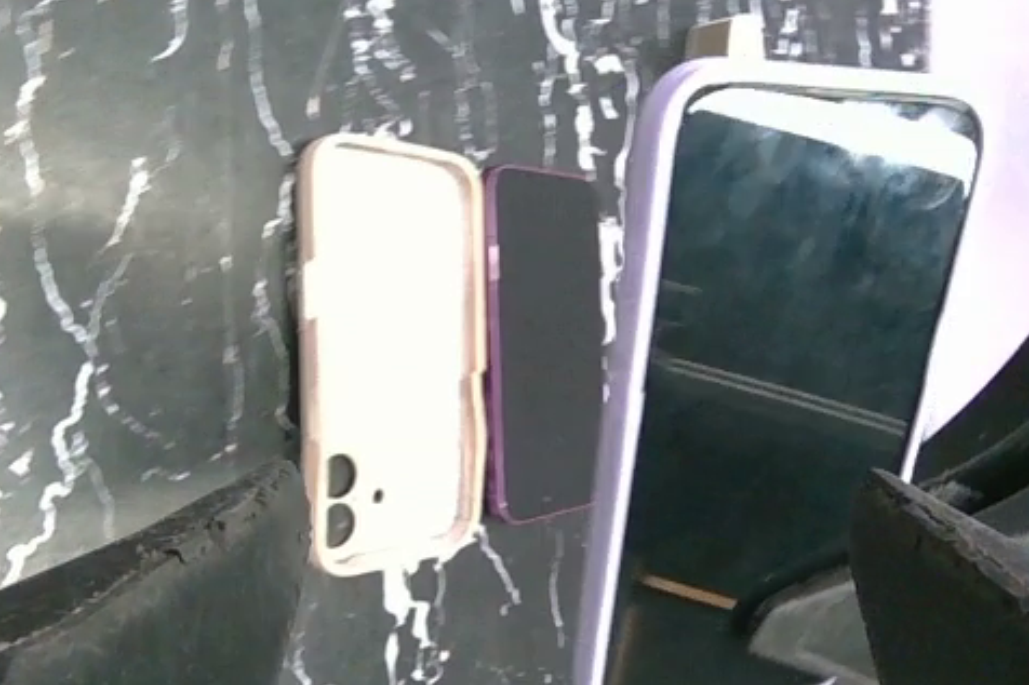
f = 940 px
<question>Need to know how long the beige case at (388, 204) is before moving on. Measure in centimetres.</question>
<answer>15.5</answer>
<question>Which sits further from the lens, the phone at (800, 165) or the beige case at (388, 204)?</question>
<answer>beige case</answer>
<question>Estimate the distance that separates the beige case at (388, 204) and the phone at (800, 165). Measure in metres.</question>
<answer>0.202</answer>
